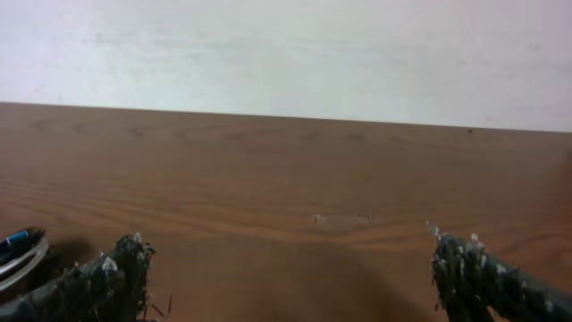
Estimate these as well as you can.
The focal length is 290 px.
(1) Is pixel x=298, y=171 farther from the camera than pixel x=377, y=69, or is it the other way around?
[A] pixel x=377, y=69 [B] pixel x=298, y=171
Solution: [A] pixel x=377, y=69
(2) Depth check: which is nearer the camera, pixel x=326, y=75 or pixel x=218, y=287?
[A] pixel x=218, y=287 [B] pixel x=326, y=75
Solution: [A] pixel x=218, y=287
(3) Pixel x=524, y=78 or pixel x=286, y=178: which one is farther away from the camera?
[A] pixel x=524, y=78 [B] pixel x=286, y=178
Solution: [A] pixel x=524, y=78
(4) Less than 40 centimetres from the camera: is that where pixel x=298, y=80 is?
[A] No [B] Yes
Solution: [A] No
